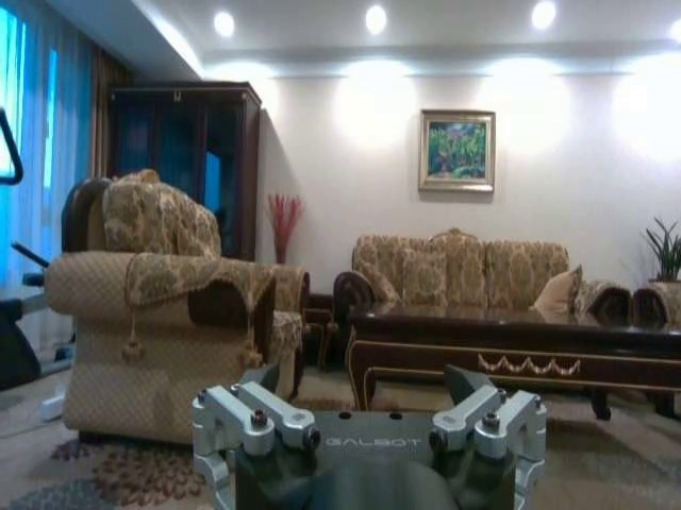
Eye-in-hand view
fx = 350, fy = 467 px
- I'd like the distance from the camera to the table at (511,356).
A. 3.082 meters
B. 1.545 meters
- B
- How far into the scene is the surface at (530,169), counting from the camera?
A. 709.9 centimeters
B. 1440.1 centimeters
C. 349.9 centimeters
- C
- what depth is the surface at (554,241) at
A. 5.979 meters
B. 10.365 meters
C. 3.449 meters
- C
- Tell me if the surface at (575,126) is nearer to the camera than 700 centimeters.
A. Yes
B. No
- A
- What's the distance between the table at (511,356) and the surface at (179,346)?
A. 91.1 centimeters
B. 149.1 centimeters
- B
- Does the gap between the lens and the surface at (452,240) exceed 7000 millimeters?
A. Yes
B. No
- B
